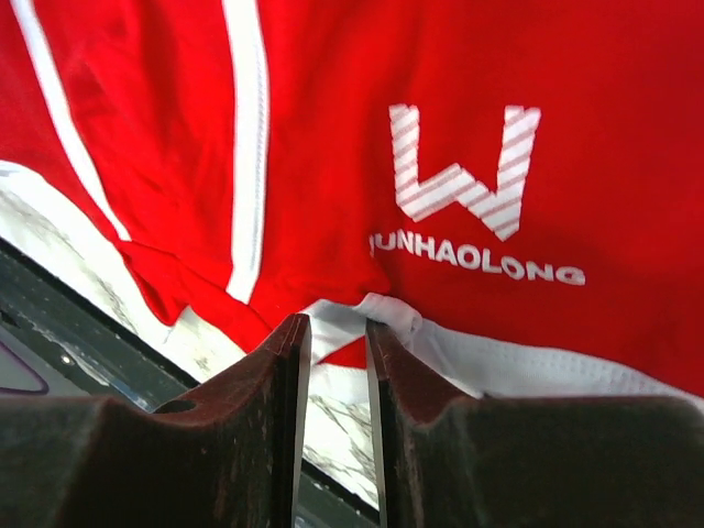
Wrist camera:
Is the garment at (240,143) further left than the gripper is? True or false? true
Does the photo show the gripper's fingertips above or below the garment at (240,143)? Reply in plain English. In the photo, the gripper's fingertips are below the garment at (240,143).
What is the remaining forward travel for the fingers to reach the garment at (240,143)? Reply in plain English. To be level with the garment at (240,143), the gripper must still advance 28 millimetres.
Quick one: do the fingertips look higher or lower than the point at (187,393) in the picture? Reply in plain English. In the picture, the fingertips appear higher than the point at (187,393).
